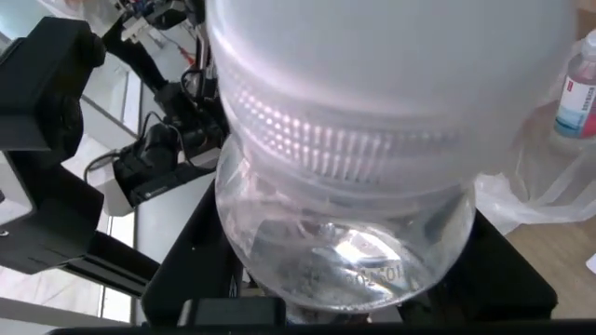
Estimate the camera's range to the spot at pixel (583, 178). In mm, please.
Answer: Approx. 446 mm.
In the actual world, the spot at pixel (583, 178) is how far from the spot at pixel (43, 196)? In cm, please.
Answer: Approx. 64.1 cm.
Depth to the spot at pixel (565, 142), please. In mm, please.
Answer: Approx. 484 mm.
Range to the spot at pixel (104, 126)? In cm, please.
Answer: Approx. 203.7 cm.
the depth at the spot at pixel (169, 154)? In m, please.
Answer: Approx. 0.542 m.
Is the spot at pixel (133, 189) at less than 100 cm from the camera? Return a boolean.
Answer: True
